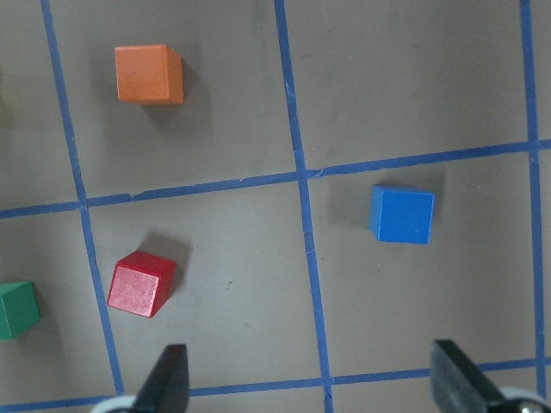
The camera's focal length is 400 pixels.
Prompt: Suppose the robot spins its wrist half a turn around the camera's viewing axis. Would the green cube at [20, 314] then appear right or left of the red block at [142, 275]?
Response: right

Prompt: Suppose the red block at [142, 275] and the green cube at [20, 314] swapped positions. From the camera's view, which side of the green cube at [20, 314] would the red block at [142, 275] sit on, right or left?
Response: left

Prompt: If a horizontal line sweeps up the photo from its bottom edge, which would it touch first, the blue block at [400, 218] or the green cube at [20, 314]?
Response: the green cube

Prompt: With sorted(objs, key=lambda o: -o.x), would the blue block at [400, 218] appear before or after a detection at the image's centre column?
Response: before

